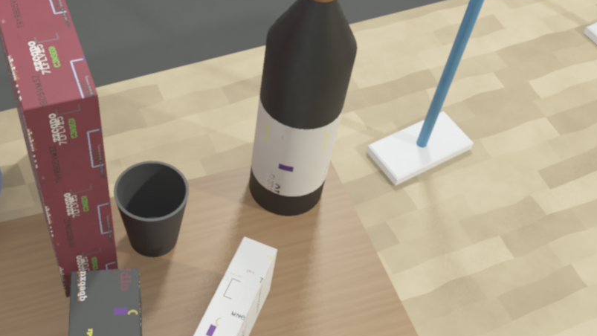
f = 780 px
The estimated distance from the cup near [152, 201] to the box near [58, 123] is 27 cm.
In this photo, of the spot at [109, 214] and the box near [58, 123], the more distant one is the spot at [109, 214].
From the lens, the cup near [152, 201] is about 86 cm away.
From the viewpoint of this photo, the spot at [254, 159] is 87 cm away.
